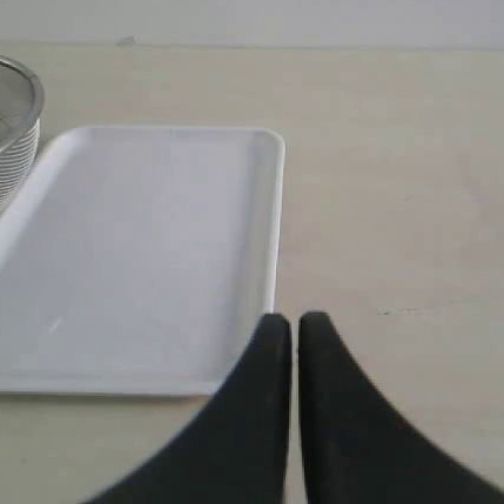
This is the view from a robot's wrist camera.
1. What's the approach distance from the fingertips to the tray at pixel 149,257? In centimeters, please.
It's 23.9 cm.
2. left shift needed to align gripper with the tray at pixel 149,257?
yes
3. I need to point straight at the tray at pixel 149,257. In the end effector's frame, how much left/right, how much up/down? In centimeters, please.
Go 9.5 cm to the left and 9.7 cm down.
